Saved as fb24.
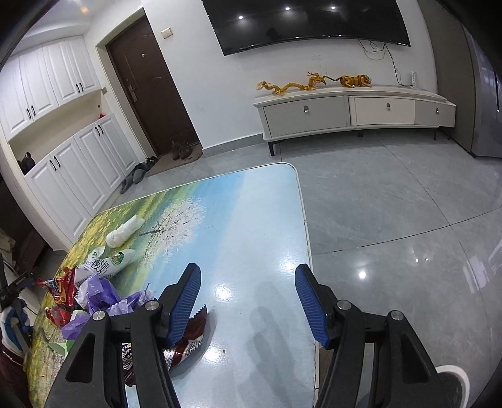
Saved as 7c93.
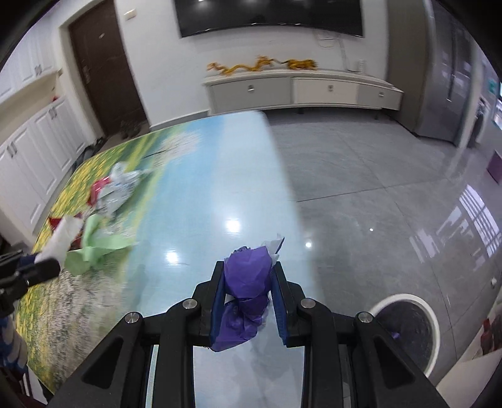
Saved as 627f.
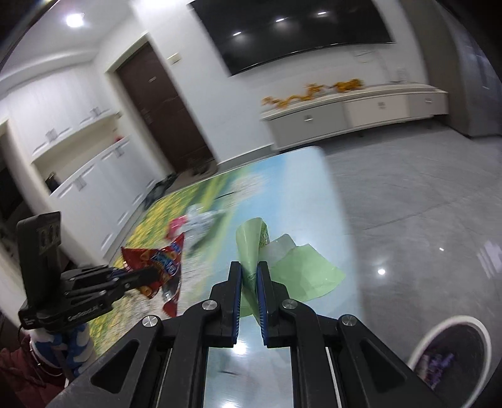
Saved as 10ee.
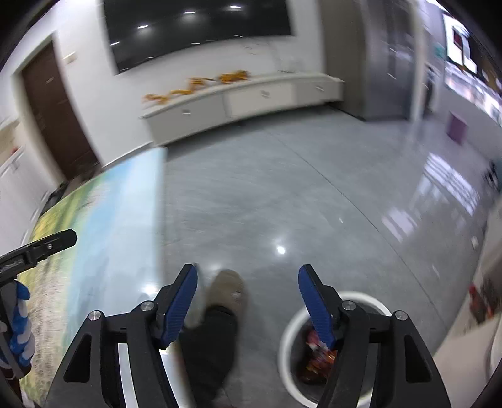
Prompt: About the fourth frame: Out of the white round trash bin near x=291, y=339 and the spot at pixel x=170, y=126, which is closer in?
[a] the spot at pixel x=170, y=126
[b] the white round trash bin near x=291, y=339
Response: b

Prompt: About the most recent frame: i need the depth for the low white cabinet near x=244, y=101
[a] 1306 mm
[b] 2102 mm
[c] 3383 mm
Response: a

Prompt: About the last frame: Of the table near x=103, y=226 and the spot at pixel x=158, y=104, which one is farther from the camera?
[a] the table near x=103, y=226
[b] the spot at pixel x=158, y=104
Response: b

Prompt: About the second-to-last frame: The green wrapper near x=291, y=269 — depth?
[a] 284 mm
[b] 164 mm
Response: b

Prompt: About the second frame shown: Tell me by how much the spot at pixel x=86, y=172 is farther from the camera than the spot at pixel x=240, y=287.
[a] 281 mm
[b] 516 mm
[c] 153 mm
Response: a

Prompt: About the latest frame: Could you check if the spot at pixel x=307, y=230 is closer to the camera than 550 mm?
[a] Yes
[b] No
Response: b

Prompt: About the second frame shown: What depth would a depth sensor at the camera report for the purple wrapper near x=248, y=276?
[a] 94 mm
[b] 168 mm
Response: a

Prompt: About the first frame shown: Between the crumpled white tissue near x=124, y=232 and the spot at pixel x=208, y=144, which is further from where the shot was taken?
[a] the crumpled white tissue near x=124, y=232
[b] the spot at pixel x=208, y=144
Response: b

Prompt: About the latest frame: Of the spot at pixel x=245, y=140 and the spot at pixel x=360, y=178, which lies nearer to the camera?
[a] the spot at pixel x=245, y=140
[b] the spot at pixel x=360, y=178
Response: b

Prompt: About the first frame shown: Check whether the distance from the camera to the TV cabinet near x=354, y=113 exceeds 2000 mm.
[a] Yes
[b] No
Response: b

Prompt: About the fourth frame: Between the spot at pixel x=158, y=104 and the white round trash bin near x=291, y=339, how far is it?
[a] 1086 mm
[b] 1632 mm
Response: b

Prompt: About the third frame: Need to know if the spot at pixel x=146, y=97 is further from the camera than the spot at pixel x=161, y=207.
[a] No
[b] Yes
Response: b

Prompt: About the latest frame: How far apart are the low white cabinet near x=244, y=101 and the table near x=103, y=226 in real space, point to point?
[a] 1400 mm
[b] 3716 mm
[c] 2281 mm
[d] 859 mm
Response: a

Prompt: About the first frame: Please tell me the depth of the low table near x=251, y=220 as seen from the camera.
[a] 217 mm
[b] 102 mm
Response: a

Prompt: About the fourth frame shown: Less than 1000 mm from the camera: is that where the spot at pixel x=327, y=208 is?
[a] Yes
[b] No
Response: a

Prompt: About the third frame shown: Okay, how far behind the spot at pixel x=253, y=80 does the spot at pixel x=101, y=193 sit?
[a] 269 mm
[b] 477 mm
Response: a

